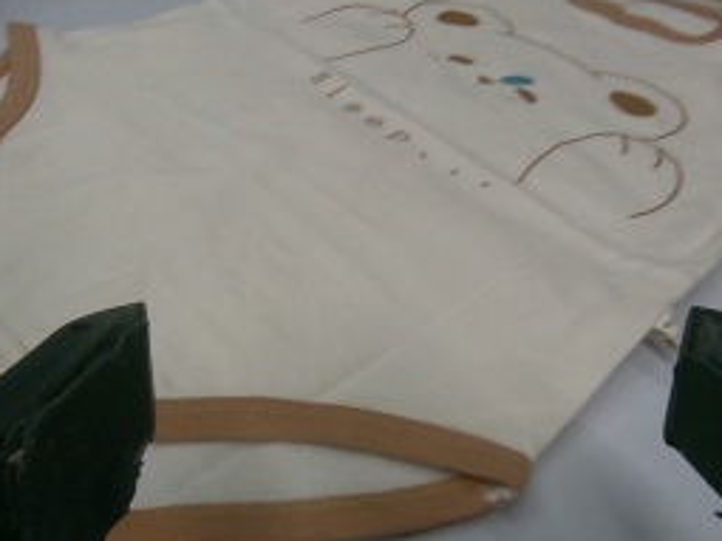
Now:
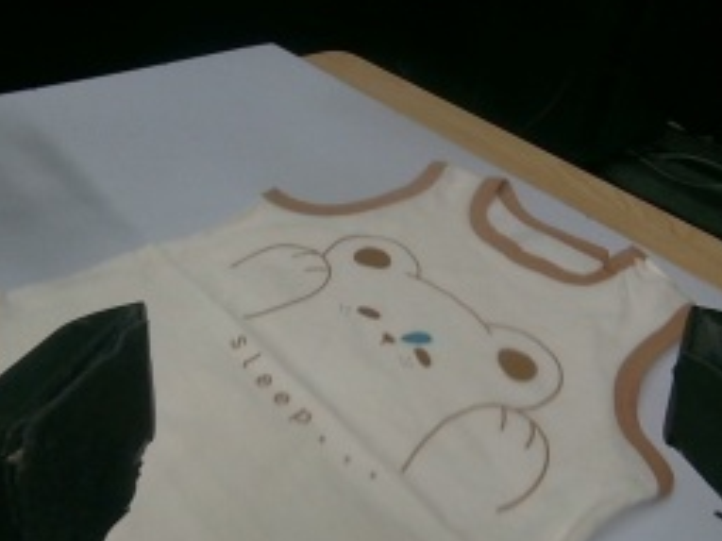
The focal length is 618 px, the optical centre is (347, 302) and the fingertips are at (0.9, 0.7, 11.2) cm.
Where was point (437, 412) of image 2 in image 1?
[550, 137]
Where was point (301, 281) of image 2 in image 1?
[382, 34]
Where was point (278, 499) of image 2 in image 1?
[382, 201]
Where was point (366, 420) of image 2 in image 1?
[471, 142]
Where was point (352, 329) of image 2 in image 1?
[444, 72]
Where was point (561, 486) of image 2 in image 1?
[700, 198]
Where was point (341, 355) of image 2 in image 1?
[435, 91]
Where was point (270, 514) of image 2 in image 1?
[374, 211]
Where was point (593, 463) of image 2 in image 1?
out of view
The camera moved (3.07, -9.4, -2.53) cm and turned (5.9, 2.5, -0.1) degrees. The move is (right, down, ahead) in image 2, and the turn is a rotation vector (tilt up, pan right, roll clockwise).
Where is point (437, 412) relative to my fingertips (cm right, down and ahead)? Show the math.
Match in image 1: (550, 137)
Lens distortion: small
Corrected for the turn = (550, 137) rotated by (-5.9, -2.5, 0.1) degrees = (517, 206)
Disparity in y = 206 - 412 = -206 px
Pixels from centre = 206 - 302 = -96 px
Depth = (focal length × move down - pixels from centre × move ahead) / disparity = (618 × (-9.4) - (-96) × (-2.53)) / (-206) = (-5809.2 - 242.88) / (-206) = -6052.08 / (-206) = 29.4 cm
Right of the camera = (x - centre x) × depth / focal length = (437 - 347) × 29.4 / 618 = 4.3 cm
Down from the camera = (y - centre y) × depth / focal length = (412 - 302) × 29.4 / 618 = 5.2 cm
Offset = (right, down, depth) - fingertips = (4.3, 5.2, 29.4) - (0.9, 0.7, 11.2) = (3.4, 4.5, 18.2) cm
Between the fingers? no
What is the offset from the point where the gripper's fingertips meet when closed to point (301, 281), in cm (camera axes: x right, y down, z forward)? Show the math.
Match in image 1: (382, 34)
Lens distortion: small
Corrected for the turn = (382, 34) rotated by (-5.9, -2.5, 0.1) degrees = (355, 107)
Disparity in y = 107 - 281 = -174 px
Pixels from centre = 107 - 302 = -195 px
Depth = (focal length × move down - pixels from centre × move ahead) / disparity = (618 × (-9.4) - (-195) × (-2.53)) / (-174) = (-5809.2 - 493.35) / (-174) = -6302.55 / (-174) = 36.2 cm
Right of the camera = (x - centre x) × depth / focal length = (301 - 347) × 36.2 / 618 = -2.7 cm
Down from the camera = (y - centre y) × depth / focal length = (281 - 302) × 36.2 / 618 = -1.2 cm
Offset = (right, down, depth) - fingertips = (-2.7, -1.2, 36.2) - (0.9, 0.7, 11.2) = (-3.6, -1.9, 25.0) cm
Between the fingers? no
